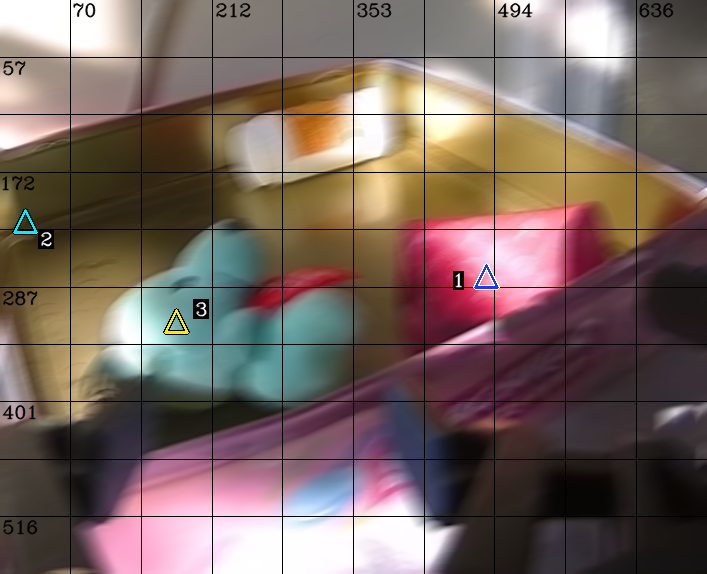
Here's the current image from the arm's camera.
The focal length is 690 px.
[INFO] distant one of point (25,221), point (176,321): Point (25,221)
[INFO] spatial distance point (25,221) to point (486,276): 12 inches
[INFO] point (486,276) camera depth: 12 inches
